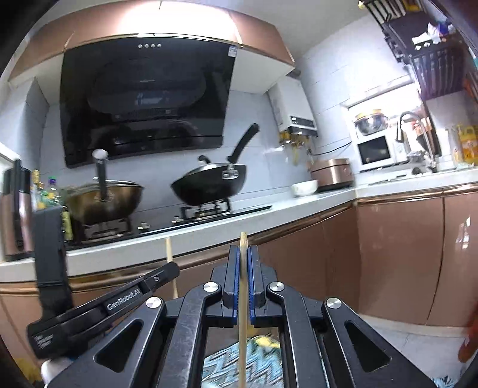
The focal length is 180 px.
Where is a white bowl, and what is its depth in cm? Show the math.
Location: (305, 188)
Opposite edges: (291, 191), (318, 186)
Apparent span = √((318 - 291)² + (191 - 186)²) = 27 px
Actual span ≈ 18.1 cm
Distance = focal length × actual span / apparent span = 180 × 18.1 / 27 = 120.7 cm
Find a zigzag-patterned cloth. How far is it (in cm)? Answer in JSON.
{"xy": [234, 360], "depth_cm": 33.2}
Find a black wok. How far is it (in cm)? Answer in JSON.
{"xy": [209, 185], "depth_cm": 62.6}
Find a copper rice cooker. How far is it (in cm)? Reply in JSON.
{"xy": [332, 173], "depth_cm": 113.3}
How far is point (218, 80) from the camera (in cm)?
76.4
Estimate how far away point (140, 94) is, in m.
0.57
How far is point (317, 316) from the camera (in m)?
0.06
